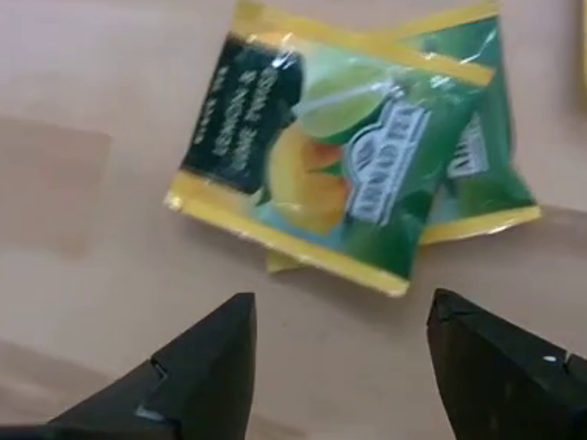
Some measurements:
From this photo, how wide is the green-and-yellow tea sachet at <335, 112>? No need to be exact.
That'd be about 7 centimetres.

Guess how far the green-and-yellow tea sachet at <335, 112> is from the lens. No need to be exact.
The camera is 14 centimetres from the green-and-yellow tea sachet at <335, 112>.

